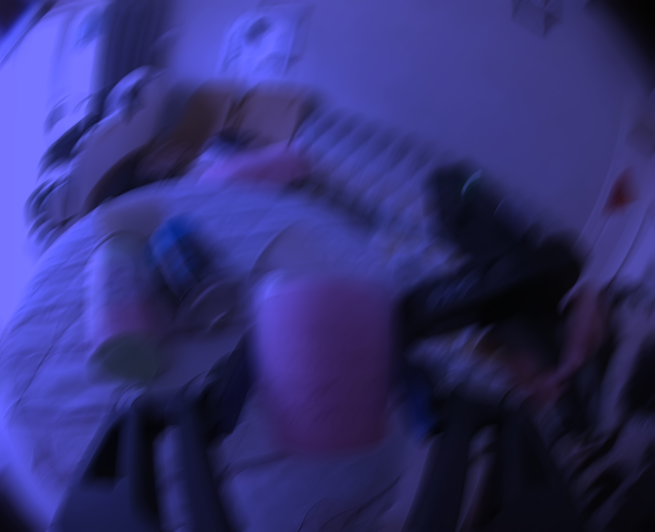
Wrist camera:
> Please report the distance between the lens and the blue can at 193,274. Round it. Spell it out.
Seven inches
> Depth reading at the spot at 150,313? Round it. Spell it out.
Six inches
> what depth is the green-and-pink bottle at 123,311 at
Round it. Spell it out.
Six inches
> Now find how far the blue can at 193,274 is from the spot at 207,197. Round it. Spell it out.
Ten inches
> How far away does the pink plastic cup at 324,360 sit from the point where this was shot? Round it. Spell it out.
Three inches
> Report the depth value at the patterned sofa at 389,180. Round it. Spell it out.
Forty-six inches
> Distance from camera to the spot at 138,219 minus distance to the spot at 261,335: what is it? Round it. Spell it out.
Six inches
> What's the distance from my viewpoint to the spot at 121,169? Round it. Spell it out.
Forty-nine inches
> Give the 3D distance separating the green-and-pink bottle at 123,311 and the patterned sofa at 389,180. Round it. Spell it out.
Forty-eight inches
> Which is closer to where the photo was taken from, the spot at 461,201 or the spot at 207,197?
The spot at 461,201
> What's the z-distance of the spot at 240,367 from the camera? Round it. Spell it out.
Three inches
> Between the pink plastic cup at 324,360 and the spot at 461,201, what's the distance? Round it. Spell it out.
Five inches
